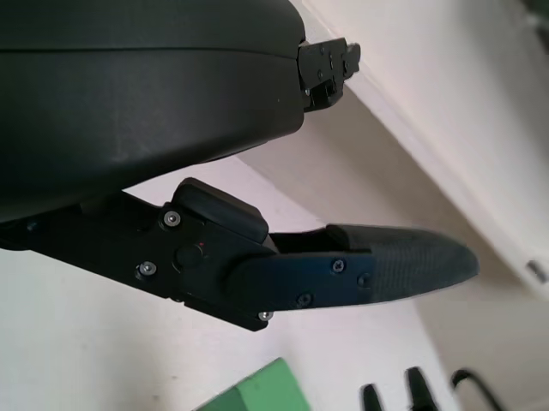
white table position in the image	(77, 367)
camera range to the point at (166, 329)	31.0 centimeters
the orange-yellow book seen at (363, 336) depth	No orange-yellow book visible
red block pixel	No red block visible
